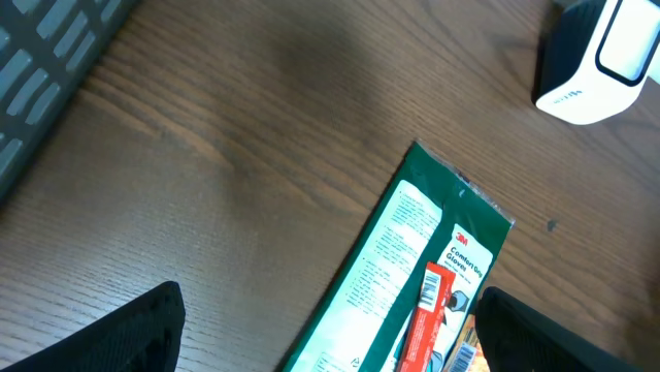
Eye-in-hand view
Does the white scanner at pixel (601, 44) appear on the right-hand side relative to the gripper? yes
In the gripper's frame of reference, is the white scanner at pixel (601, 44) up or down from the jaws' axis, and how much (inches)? 2.1 in up
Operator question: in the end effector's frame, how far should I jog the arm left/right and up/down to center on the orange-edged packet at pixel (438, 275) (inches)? 3.8 in right / 5.2 in down
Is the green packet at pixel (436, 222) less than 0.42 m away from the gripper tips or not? yes
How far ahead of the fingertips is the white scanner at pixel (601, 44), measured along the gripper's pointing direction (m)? 0.290 m
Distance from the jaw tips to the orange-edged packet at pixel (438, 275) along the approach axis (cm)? 16.6 cm
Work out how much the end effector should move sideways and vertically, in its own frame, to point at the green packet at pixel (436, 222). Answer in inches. 3.8 in right / 3.7 in down
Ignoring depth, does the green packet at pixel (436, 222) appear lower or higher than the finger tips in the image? higher
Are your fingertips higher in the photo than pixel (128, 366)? yes
